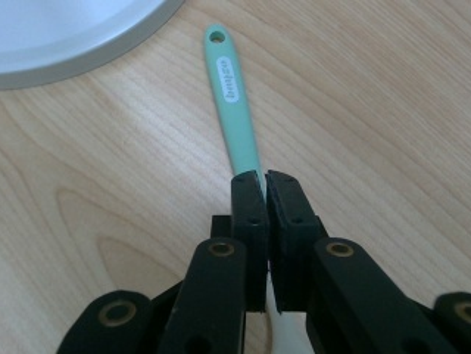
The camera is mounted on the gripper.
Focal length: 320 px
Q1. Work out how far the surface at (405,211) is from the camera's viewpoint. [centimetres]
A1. 14.7 cm

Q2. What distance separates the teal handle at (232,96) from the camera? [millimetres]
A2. 150 mm

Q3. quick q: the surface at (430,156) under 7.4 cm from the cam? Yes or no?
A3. no

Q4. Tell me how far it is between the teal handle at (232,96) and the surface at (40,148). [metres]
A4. 0.091 m

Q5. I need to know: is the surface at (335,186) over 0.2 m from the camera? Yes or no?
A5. no

